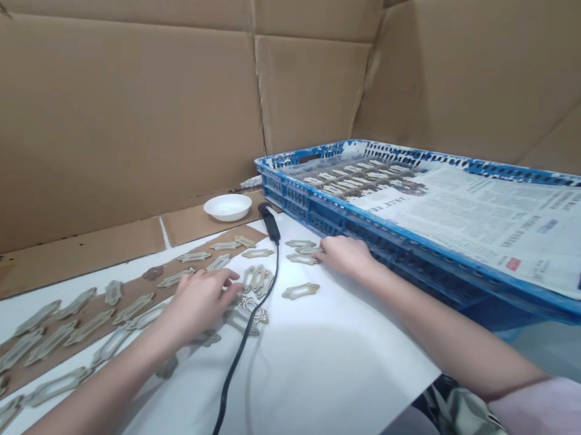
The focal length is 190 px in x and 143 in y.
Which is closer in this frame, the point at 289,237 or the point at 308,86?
the point at 289,237

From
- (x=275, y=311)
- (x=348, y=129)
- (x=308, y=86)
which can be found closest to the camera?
(x=275, y=311)

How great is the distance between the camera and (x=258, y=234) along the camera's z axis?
1.409ft

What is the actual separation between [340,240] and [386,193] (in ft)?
0.664

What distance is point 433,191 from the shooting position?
0.425 metres

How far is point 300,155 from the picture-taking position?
0.592 metres

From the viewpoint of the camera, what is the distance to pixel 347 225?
1.136ft

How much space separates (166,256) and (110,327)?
15.6cm

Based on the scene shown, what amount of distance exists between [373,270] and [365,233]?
91 mm

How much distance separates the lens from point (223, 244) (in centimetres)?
39.6

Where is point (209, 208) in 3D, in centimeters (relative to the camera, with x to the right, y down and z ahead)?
(-19.8, -2.9, 44.9)

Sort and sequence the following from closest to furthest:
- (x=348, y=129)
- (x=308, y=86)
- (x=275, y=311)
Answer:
(x=275, y=311) → (x=308, y=86) → (x=348, y=129)

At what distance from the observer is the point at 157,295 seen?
0.980 ft

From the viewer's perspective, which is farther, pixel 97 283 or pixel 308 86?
pixel 308 86

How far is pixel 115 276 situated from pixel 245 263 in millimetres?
239

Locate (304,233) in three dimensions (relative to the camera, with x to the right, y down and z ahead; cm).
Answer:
(2.9, 4.8, 43.7)

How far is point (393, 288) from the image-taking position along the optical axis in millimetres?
251

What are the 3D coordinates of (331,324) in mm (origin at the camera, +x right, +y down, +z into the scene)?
(56, 198, 273)

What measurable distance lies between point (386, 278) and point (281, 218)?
0.295 m

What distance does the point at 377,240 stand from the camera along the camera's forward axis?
0.322 metres

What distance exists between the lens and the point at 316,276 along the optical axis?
336mm

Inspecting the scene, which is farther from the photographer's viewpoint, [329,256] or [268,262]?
[268,262]

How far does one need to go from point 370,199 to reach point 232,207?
306 millimetres
